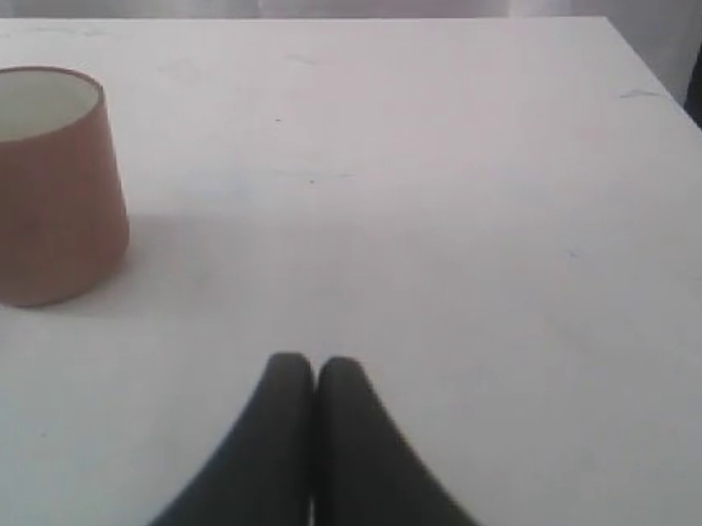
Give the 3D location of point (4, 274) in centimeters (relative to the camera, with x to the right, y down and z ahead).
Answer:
(-16.0, 0.5, 37.3)

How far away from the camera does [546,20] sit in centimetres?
70.8

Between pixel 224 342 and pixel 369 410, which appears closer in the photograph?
pixel 369 410

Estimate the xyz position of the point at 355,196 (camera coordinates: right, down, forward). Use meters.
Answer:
(0.003, -0.039, 0.474)

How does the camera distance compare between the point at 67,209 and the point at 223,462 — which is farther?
the point at 67,209

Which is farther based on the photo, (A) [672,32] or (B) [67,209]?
(A) [672,32]

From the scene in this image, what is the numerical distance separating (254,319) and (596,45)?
1.388ft

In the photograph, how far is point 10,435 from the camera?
0.326 m

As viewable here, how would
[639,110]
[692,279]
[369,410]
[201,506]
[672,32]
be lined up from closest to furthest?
[201,506] → [369,410] → [692,279] → [639,110] → [672,32]

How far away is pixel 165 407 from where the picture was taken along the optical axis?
340mm

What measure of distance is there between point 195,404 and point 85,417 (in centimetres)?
4.4

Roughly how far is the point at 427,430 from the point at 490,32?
44.5 centimetres

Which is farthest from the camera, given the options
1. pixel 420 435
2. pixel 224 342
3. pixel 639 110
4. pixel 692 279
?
pixel 639 110

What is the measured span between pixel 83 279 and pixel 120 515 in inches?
5.15

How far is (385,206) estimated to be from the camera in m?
0.467

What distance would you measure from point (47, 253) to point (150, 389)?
82 mm

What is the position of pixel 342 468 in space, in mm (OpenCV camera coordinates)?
(-1, 21, 88)

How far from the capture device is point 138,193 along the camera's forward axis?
47.2 cm

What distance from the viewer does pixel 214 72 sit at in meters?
0.610

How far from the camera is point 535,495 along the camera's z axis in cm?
31.3

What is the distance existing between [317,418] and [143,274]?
0.329m

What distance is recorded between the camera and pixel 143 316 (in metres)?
0.386

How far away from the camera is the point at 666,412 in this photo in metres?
0.348
